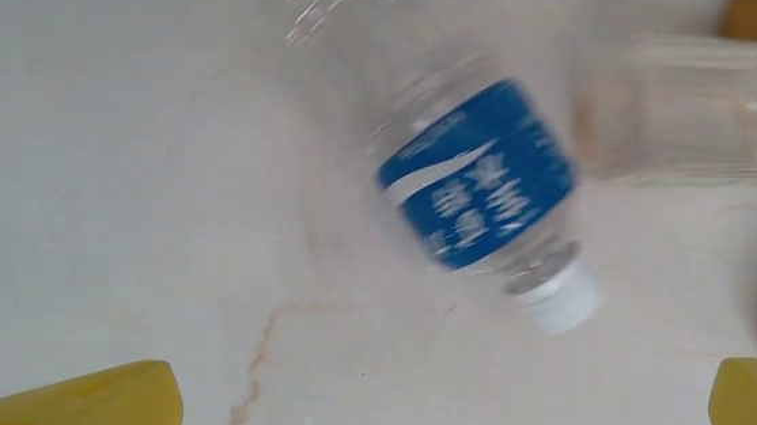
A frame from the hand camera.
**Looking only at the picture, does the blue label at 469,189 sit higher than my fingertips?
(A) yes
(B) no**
A

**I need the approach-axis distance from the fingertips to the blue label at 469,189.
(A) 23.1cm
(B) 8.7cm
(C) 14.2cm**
B

